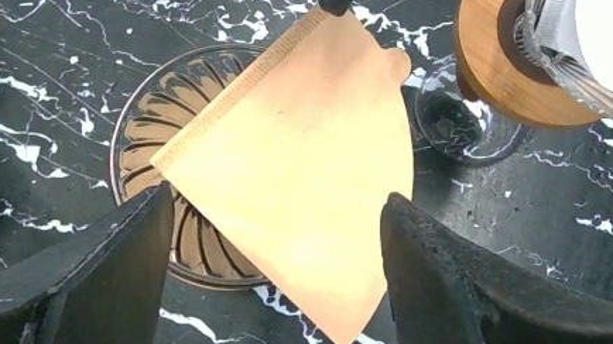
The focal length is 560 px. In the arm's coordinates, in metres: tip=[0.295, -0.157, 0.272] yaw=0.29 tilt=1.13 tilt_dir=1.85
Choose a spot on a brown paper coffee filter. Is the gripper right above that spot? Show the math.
Brown paper coffee filter: pixel (293, 161)
Spot straight below the gripper: (273, 233)
Offset right in the picture ~ 0.008 m
Offset up in the picture ~ 0.030 m
Picture right, in the arm's axes = (cos(yaw), sin(yaw)) = (cos(0.29), sin(0.29)) = (0.958, 0.286)
Picture up, in the arm's axes = (-sin(yaw), cos(yaw)) = (-0.286, 0.958)
Move = offset right * picture right + offset up * picture up = 0.008 * (0.958, 0.286) + 0.030 * (-0.286, 0.958) = (-0.001, 0.031) m
Goal = tip + move = (0.295, -0.157) + (-0.001, 0.031) = (0.294, -0.126) m
Distance to move = sqrt((-0.001)**2 + 0.031**2) = 0.031 m
Lined up (within 0.02 m)? 0.031 >= 0.02, so no
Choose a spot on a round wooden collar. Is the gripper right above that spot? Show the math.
Round wooden collar: pixel (493, 69)
Spot straight below the gripper: (273, 233)
Offset right in the picture ~ 0.109 m
Offset up in the picture ~ 0.083 m
Picture right, in the arm's axes = (cos(yaw), sin(yaw)) = (cos(0.29), sin(0.29)) = (0.958, 0.286)
Picture up, in the arm's axes = (-sin(yaw), cos(yaw)) = (-0.286, 0.958)
Move = offset right * picture right + offset up * picture up = 0.109 * (0.958, 0.286) + 0.083 * (-0.286, 0.958) = (0.081, 0.111) m
Goal = tip + move = (0.295, -0.157) + (0.081, 0.111) = (0.376, -0.046) m
Distance to move = sqrt(0.081**2 + 0.111**2) = 0.137 m
Lined up (within 0.02 m)? 0.137 >= 0.02, so no
